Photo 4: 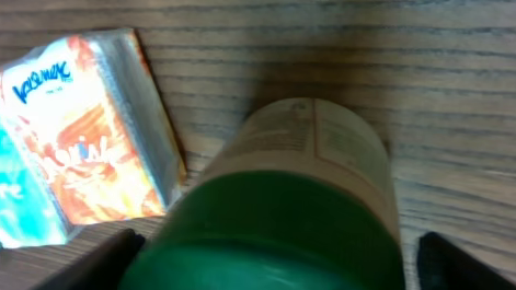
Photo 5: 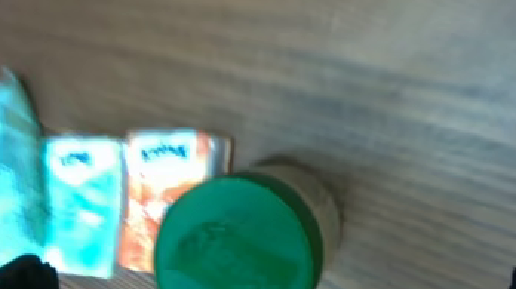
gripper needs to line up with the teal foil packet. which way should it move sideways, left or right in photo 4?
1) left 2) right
1
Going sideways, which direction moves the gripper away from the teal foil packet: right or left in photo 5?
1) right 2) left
1
